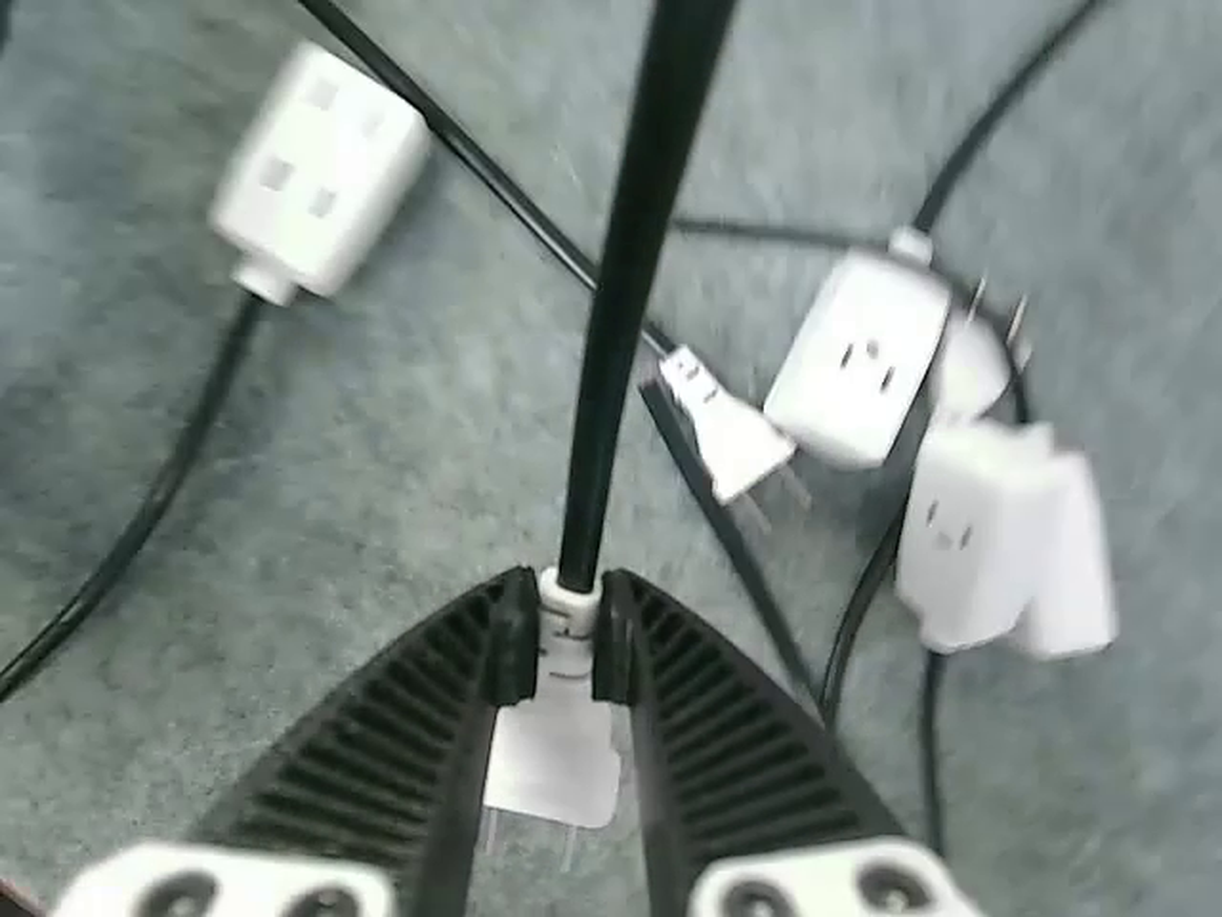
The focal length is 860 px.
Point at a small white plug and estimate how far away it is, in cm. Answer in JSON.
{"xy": [739, 447], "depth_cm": 22.7}
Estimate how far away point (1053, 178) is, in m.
0.241
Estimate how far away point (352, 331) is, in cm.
22.7
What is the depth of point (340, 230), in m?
0.204
